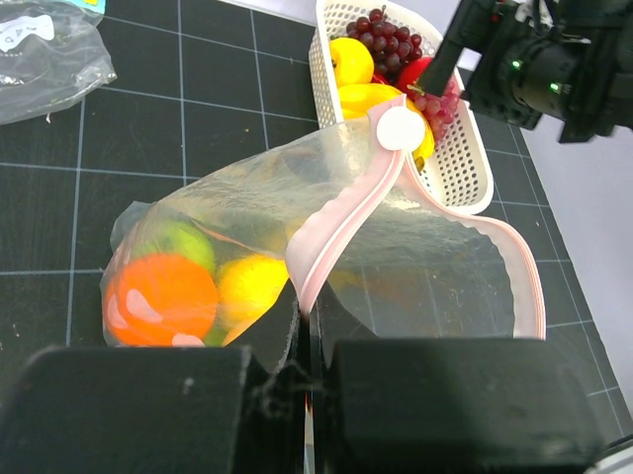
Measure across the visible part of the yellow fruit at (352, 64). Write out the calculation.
True size ≈ 6.5 cm
Edges: (349, 37), (355, 83)
Apparent size = √((355 - 349)² + (83 - 37)²) = 46 px
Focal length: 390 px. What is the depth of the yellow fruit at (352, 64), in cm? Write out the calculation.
Depth = focal length × true size / apparent size = 390 × 6.5 / 46 = 55.1 cm
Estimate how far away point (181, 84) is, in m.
0.480
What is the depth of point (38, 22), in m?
0.405
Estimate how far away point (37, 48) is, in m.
0.396
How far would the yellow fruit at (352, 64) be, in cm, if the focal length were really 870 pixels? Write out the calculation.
Depth = focal length × true size / apparent size = 870 × 6.5 / 46 = 122.9 cm
